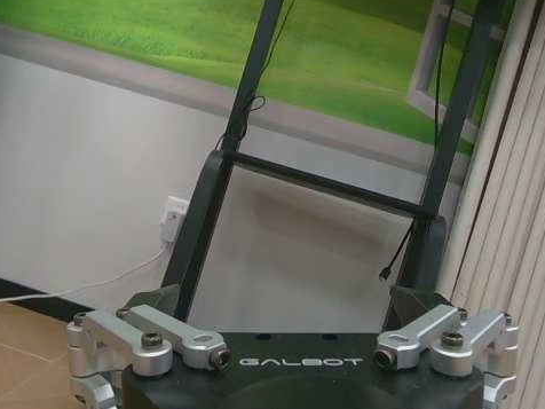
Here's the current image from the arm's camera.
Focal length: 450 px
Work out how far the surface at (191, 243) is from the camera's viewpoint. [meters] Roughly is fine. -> roughly 0.99 m
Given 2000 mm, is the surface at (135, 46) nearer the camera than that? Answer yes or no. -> yes
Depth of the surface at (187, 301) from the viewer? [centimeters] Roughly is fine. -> roughly 114 cm
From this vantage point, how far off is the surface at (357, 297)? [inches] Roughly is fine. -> roughly 49 in
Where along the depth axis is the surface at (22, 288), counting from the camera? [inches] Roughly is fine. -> roughly 51 in
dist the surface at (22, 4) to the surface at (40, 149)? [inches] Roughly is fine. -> roughly 17 in
